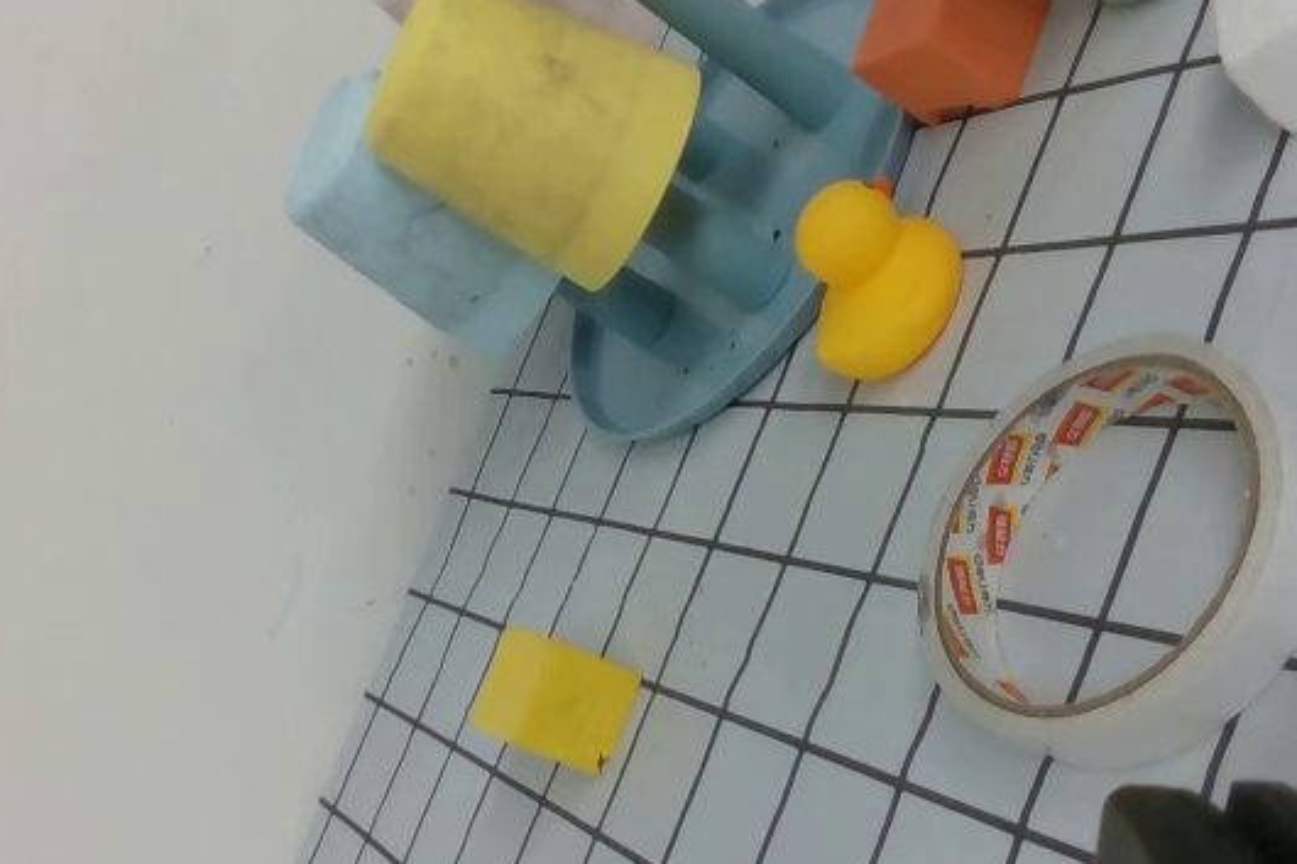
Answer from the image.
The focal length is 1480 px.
To stop the tape roll from being pushed sideways into the yellow block at column 551, row 698, which side of the tape roll should a stopper go on, left or right, as the camera sees it?
Answer: left
Suppose the image is rotated 180 degrees. Which of the rubber duck or the yellow block at column 551, row 698 would end up nearer the bottom edge?
Answer: the rubber duck
In a left-right mirrored copy of the photo, which side of the rubber duck is the yellow block at column 551, row 698 on, right or left?
Answer: right
In a depth visualization where nearer surfaces are drawn brighter, which would appear brighter, the tape roll or the yellow block at column 551, row 698?
Answer: the tape roll
From this camera angle, which side of the tape roll should you avoid searching to find the rubber duck: left or right?
Answer: right
If you moved each item into the custom-cut foam slot meant for the other, which would refuse to go in, the tape roll or the yellow block at column 551, row 698?
Answer: the tape roll
